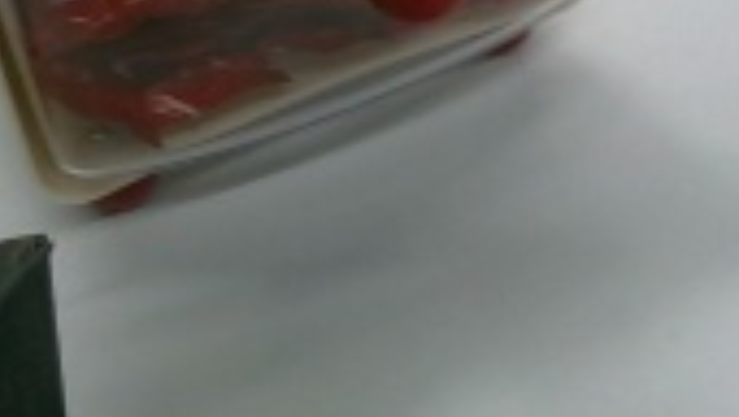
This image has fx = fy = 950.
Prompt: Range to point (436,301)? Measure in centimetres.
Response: 17.3

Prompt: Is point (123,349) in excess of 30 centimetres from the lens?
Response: Nope.

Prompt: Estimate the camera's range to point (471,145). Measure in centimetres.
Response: 20.0

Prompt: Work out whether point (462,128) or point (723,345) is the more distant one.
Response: point (462,128)

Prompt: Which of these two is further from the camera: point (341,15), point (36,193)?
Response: point (36,193)

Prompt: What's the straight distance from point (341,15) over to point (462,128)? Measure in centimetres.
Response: 5.0

